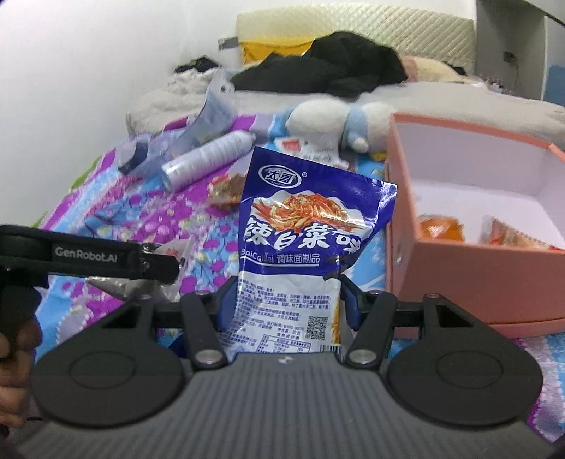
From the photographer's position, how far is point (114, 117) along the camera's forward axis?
1.16 meters

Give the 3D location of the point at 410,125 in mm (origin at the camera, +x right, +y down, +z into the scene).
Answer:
(197, -148, 366)

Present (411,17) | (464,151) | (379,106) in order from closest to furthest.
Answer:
(464,151) → (379,106) → (411,17)

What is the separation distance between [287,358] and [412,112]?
65.2 cm

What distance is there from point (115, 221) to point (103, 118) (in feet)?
3.67

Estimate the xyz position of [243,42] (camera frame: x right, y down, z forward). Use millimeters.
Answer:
(-313, -1257, 1546)

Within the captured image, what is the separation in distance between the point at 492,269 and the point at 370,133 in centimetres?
36.2

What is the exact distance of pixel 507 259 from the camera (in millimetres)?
125

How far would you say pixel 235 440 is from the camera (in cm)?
3.2

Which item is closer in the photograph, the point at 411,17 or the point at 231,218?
the point at 231,218

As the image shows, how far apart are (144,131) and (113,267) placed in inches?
31.33

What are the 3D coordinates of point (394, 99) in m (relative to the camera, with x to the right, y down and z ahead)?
(0.316, -0.354, 0.673)

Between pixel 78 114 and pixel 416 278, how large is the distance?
1.43 meters

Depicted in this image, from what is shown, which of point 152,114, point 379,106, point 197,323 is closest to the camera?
point 197,323

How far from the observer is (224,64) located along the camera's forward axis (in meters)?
1.84

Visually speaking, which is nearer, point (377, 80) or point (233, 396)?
point (233, 396)

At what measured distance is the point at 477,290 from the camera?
0.482ft

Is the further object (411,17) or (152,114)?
(411,17)

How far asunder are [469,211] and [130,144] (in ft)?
2.06

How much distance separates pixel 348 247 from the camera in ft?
0.45

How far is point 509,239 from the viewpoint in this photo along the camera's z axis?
24.9 centimetres

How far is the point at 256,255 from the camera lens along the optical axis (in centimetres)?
14.1

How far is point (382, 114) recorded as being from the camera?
1.423 feet
